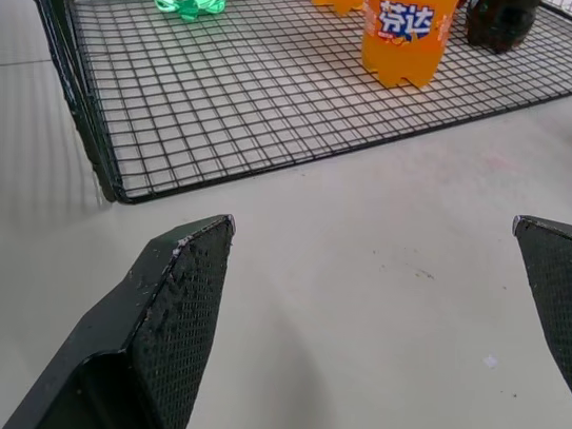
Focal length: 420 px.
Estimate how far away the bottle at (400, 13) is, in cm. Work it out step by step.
Physical span: about 5.7 cm
Edges: (366, 11), (451, 17)
Span in pixels = sqrt((451 - 366)^2 + (17 - 11)^2) = 85 px
Distance from the camera = focal length * physical span / span in pixels = 420 * 5.7 / 85 = 28.2 cm
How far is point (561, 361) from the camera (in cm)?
8.1
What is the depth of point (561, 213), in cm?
23.0
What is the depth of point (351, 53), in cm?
34.4
